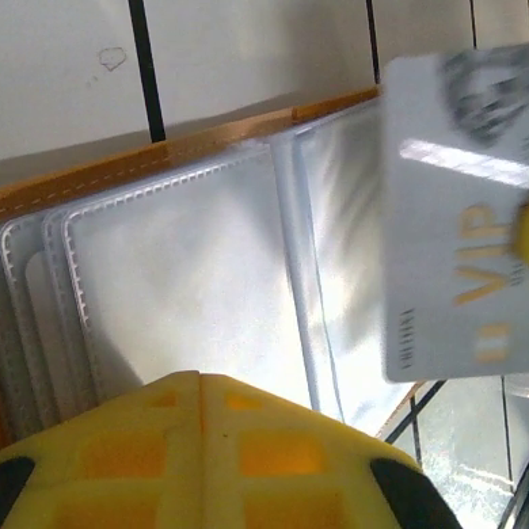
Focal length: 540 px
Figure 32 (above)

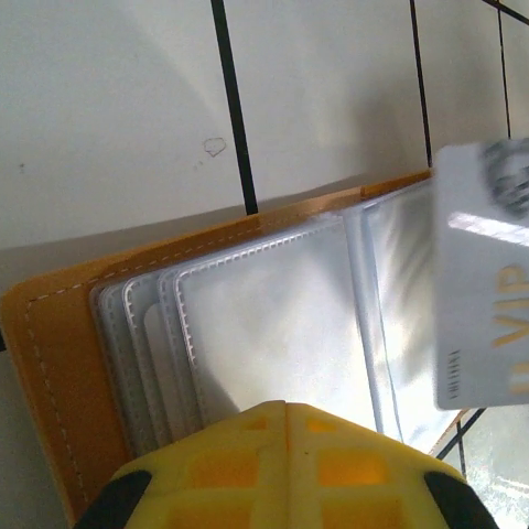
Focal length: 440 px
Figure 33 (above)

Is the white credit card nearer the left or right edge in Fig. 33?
right
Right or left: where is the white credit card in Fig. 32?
right
